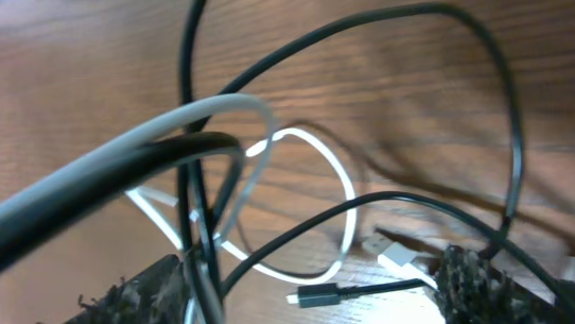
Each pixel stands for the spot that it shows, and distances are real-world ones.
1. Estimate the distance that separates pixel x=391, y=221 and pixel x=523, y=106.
84 mm.
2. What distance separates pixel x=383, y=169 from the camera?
187 mm.
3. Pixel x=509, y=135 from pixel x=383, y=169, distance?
62 mm.
